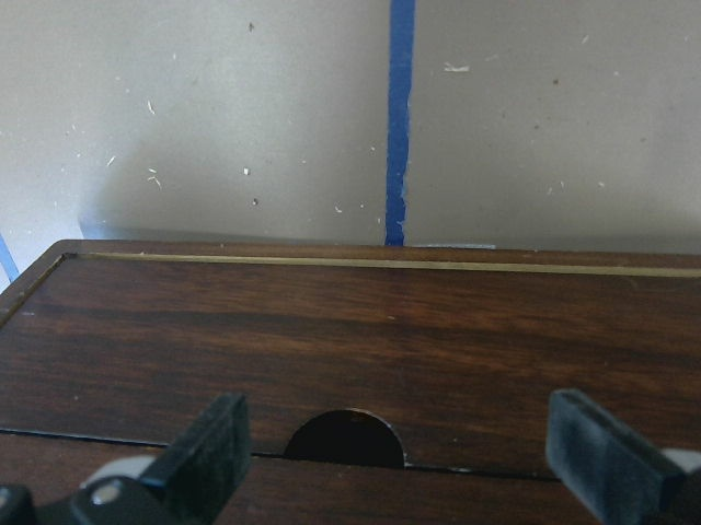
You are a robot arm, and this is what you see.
How far into the scene is pixel (185, 147), counting from the camera? Answer: Depth: 0.247 meters.
depth of pixel (458, 63) Answer: Depth: 0.210 meters.
What's the z-distance of pixel (23, 371) from the camera? Answer: I'd say 0.200 meters.
Next: pixel (455, 32) or pixel (39, 261), which is closer to the camera? Answer: Pretty sure it's pixel (455, 32).
Which is nearer to us in this shot, pixel (209, 216) or pixel (671, 397)? Answer: pixel (671, 397)
Straight-line distance, pixel (455, 32) to pixel (39, 261)? Answer: Around 0.230 meters.
How far does pixel (671, 397) sit from pixel (23, 371)? Answer: My estimate is 0.243 meters.
